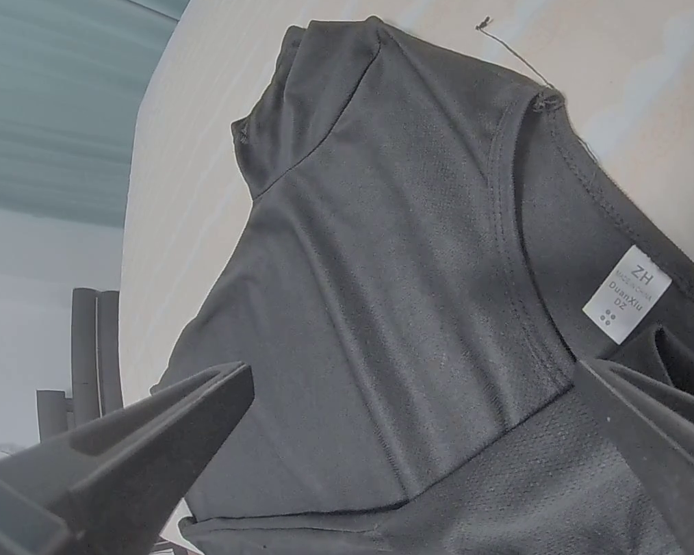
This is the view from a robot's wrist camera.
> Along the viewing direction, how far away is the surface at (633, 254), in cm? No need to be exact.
11 cm.
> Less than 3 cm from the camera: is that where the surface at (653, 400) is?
No.
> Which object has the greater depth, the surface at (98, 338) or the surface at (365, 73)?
The surface at (98, 338).
